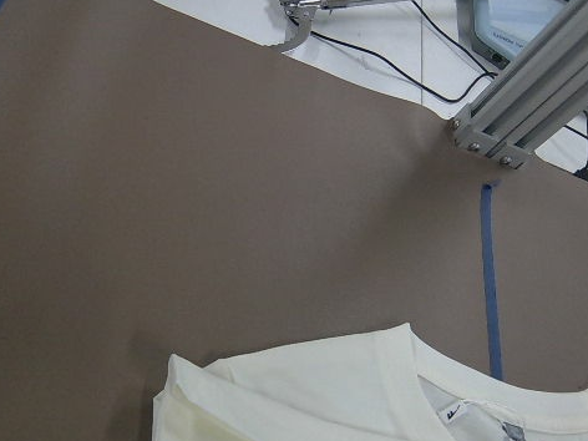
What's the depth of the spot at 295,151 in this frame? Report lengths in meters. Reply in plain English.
Its depth is about 0.433 m.
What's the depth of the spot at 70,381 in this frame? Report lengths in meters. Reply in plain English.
Its depth is about 0.288 m.
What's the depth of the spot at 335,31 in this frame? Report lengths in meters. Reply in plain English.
Its depth is about 0.703 m.
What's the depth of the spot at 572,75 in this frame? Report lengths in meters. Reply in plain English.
Its depth is about 0.435 m.
